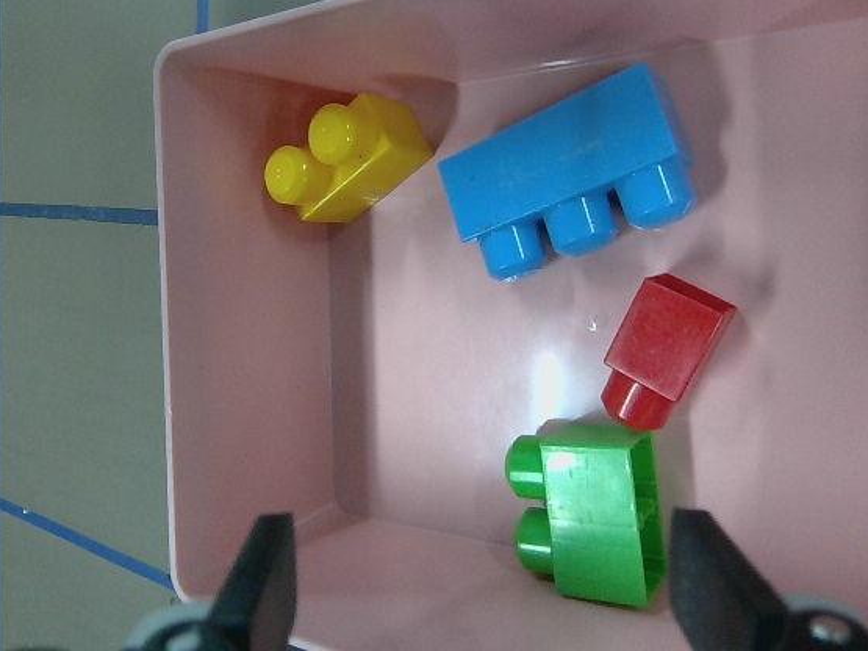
Operator: Planning a pinch grasp: is the green block located at x=595, y=537 narrower than the 0.03 m finger gap?
Robot: No.
Operator: How far is the green block located at x=595, y=537 from where the picture was taken? A rough figure will do.
Robot: Approximately 0.29 m.
